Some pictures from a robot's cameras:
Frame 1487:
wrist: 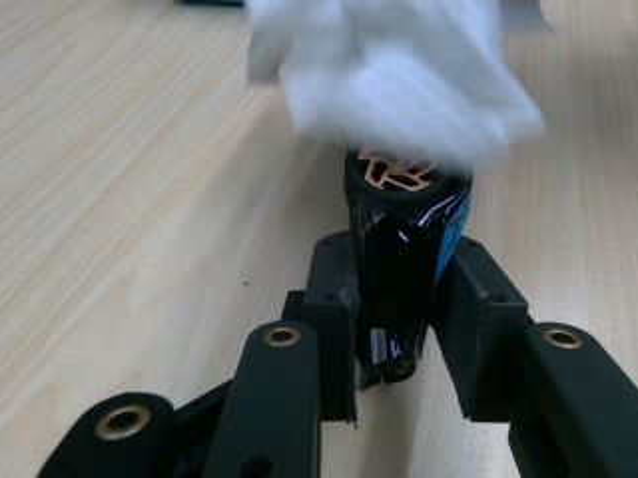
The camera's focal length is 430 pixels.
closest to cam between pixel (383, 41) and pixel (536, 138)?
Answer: pixel (383, 41)
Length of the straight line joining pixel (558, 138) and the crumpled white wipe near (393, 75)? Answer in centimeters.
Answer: 15.7 cm
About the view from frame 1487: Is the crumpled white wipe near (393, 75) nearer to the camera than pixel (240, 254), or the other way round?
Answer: the crumpled white wipe near (393, 75)
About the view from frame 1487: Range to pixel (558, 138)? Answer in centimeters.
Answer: 19.0 cm
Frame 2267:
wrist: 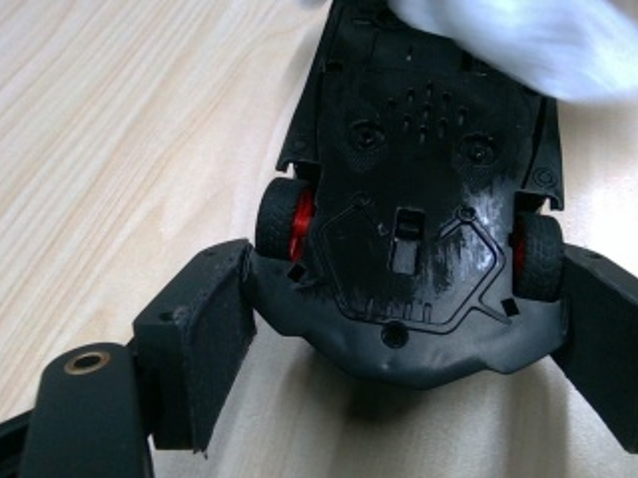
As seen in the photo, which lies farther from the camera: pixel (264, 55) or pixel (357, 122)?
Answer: pixel (264, 55)
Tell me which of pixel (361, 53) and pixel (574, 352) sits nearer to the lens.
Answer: pixel (574, 352)
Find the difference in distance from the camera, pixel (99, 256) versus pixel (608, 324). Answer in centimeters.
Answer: 8.1 cm
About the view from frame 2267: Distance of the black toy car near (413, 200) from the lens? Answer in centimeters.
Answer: 8.3 cm
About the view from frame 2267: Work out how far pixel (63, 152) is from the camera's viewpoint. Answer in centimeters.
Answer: 17.6 cm
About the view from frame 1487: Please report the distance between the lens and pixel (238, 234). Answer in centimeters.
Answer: 16.2 cm
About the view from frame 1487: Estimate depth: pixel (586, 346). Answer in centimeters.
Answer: 6.3 cm
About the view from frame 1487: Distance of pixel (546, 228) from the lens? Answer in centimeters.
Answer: 15.8 cm
